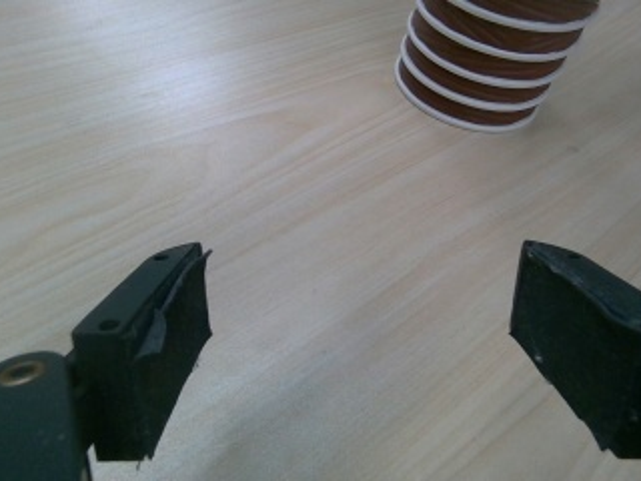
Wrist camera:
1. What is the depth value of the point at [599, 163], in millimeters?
approx. 236 millimeters
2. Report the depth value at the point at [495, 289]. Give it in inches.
approx. 7.0 inches
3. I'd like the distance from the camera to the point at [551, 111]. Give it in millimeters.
approx. 259 millimeters
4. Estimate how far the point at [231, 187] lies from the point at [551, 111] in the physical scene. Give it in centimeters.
approx. 19.7 centimeters
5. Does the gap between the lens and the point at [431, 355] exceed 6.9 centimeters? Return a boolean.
true
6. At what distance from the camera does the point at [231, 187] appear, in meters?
approx. 0.195 meters
